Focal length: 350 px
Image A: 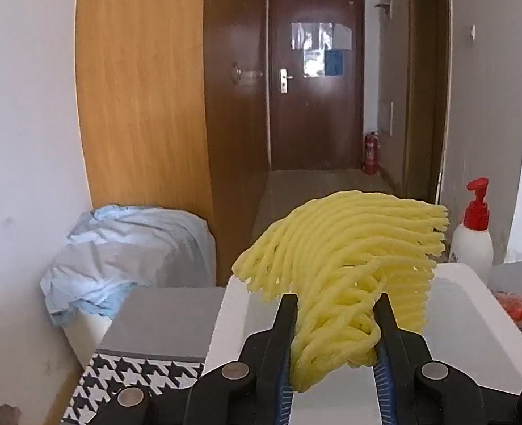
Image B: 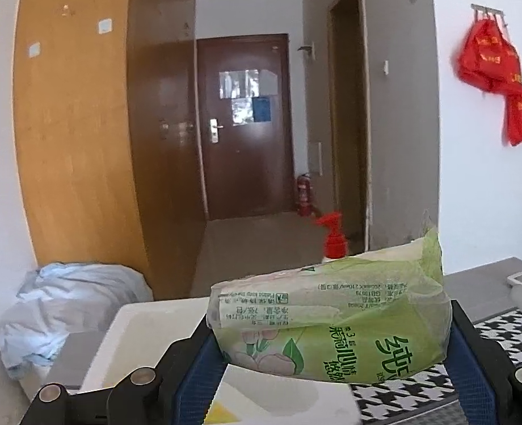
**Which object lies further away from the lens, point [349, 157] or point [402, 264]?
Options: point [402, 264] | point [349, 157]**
point [349, 157]

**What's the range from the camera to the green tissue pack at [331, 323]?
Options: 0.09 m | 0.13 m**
0.09 m

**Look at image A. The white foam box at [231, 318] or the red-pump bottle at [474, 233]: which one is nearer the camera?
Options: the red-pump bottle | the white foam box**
the white foam box

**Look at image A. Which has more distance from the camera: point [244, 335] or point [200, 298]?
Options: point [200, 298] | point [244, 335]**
point [200, 298]

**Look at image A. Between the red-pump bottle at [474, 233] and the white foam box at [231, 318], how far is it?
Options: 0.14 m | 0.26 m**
0.26 m

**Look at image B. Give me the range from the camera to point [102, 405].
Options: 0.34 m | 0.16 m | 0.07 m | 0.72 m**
0.07 m

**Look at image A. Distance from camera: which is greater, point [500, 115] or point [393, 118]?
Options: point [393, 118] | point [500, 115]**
point [393, 118]

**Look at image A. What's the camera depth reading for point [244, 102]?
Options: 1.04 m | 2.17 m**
2.17 m

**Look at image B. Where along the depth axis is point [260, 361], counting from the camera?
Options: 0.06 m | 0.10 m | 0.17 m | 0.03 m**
0.10 m

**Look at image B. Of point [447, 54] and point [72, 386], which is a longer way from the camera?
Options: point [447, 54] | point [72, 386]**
point [447, 54]

